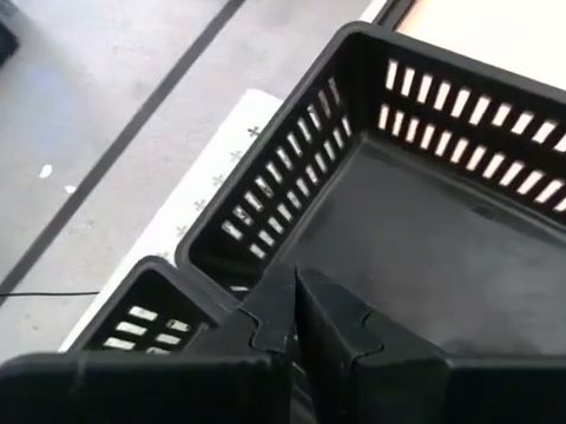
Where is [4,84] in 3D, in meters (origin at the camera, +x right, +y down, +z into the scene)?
(-1.390, -0.639, 1.810)

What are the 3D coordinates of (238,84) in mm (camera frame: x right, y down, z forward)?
(-173, -496, 1477)

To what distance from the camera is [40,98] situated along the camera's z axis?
5.622 feet

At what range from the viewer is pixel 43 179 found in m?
1.537

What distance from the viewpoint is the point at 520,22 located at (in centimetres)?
36.7

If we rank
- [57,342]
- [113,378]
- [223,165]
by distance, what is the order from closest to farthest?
[113,378] < [223,165] < [57,342]

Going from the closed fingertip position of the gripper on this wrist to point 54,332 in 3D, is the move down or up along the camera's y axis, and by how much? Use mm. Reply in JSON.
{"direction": "down", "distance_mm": 402}

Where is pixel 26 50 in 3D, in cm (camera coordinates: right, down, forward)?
(-130.9, -82.9, 186.2)

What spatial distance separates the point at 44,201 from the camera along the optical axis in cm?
149.4

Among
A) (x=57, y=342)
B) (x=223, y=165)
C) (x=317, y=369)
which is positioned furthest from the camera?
(x=57, y=342)

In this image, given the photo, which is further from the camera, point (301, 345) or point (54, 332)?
point (54, 332)

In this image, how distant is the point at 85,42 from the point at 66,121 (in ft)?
1.450

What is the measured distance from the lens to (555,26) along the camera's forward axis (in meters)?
0.358

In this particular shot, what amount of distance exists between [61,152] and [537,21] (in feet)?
5.525

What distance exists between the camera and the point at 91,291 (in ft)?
4.264

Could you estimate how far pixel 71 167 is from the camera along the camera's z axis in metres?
1.527

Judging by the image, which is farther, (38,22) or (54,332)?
(38,22)

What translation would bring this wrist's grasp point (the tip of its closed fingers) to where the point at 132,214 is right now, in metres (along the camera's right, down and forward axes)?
(-0.559, -0.009, 1.268)

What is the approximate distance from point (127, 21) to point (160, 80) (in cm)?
44.3

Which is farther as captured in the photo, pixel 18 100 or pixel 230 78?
pixel 18 100

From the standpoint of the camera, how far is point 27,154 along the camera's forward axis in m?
1.605

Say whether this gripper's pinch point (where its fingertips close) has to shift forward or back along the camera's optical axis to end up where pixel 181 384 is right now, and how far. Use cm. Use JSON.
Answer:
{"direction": "back", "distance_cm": 7.6}

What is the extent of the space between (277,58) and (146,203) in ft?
2.444

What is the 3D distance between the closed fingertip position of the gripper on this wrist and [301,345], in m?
0.022

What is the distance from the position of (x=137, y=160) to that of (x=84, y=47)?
2.503 ft

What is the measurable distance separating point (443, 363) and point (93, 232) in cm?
153.4

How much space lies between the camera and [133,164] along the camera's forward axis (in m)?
1.458
